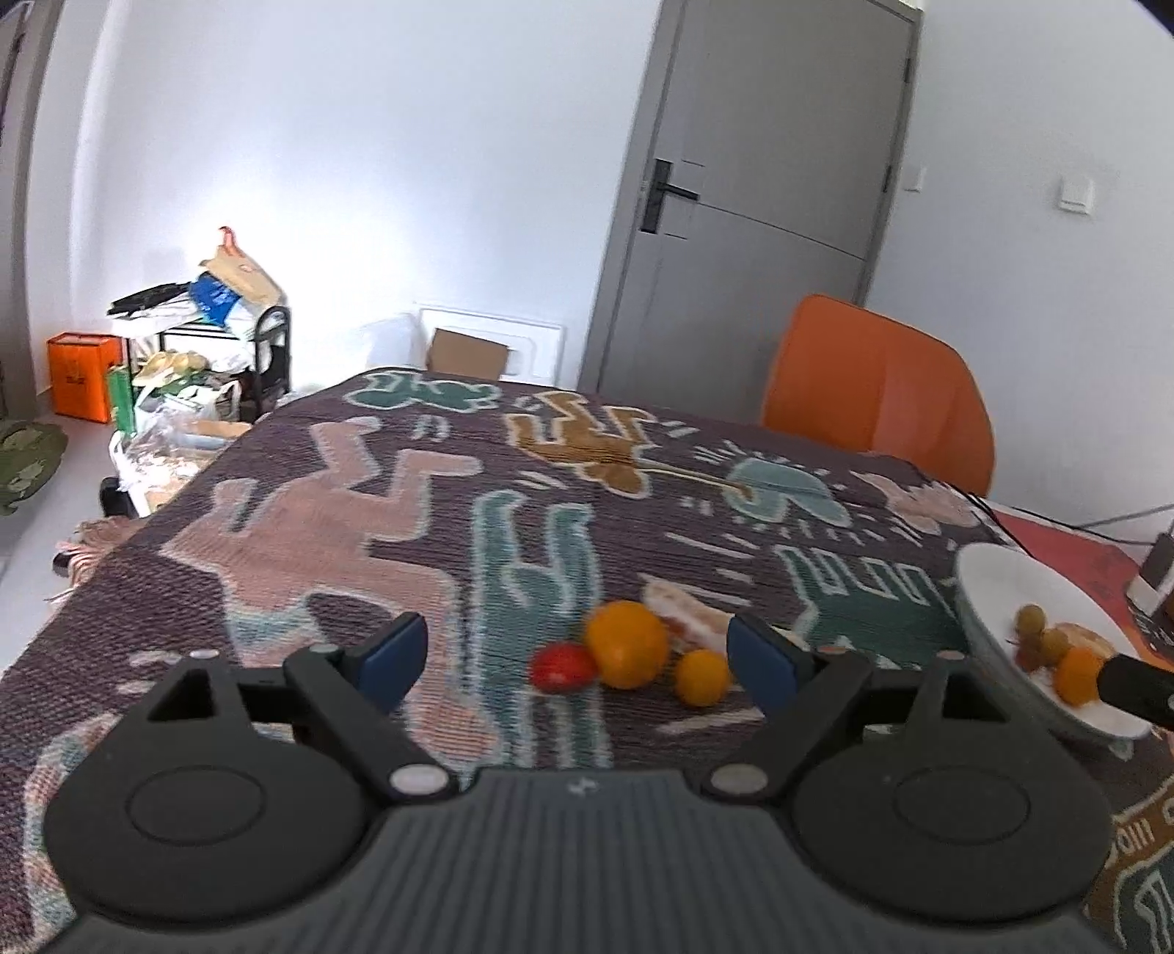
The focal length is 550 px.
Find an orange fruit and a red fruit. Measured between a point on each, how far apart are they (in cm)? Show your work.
Orange fruit: at (625, 637), depth: about 20.8 cm
Red fruit: at (560, 667), depth: about 20.2 cm
Difference across the image: about 2.7 cm
Depth difference = 20.8 - 20.2 = 0.6 cm
Straight-line distance = sqrt(difference across the image^2 + depth difference^2) = sqrt(2.7^2 + 0.6^2) = 2.8 cm
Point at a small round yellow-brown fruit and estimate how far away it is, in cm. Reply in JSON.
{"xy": [1029, 621], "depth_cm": 28.0}
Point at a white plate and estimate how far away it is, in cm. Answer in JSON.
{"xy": [996, 577], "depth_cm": 31.9}
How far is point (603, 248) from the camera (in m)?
1.52
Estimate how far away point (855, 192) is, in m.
1.41
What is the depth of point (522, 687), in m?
0.21
